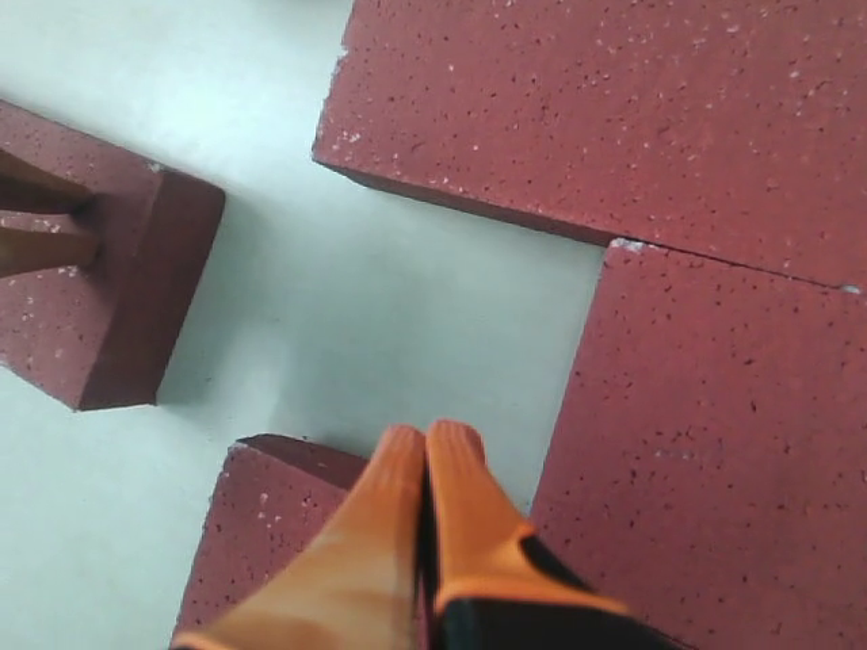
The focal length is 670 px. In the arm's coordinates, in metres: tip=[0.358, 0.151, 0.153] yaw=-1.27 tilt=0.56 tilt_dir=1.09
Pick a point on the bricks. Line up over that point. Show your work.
Bricks: pixel (705, 122)
Going straight down, the gripper lands at: (561, 403)
Gap right in the picture ~ 0.043 m
Gap up in the picture ~ 0.095 m
Picture right, in the arm's axes = (cos(yaw), sin(yaw)) = (cos(-1.27), sin(-1.27)) = (0.296, -0.955)
Picture up, in the arm's axes = (-sin(yaw), cos(yaw)) = (0.955, 0.296)
Move = gap right * picture right + gap up * picture up = 0.043 * (0.296, -0.955) + 0.095 * (0.955, 0.296) = (0.103, -0.013) m
Target = tip + move = (0.358, 0.151) + (0.103, -0.013) = (0.461, 0.138) m
Length of the move = sqrt(0.103**2 + (-0.013)**2) = 0.104 m
Already lined up (within 0.02 m)? 0.104 >= 0.02, so no
